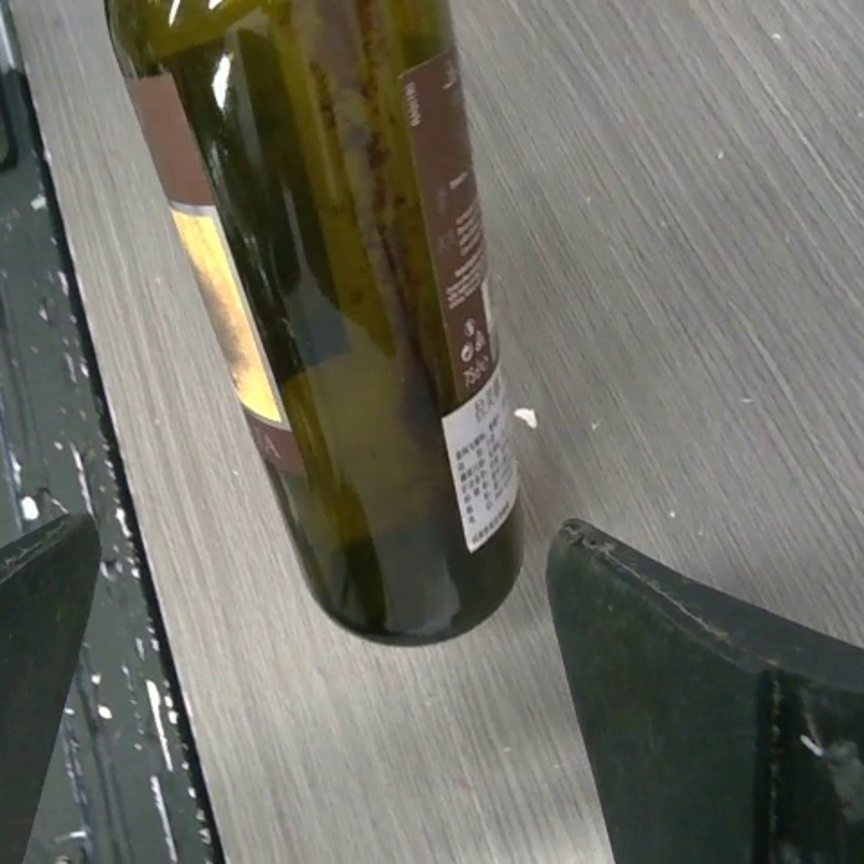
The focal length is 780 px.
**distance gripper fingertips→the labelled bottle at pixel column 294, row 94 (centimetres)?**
8.5

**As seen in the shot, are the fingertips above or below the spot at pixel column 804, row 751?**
above

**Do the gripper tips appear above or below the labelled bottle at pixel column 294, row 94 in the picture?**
below

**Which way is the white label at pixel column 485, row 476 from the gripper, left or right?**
right

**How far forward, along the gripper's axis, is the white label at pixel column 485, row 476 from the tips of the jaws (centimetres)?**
4.4

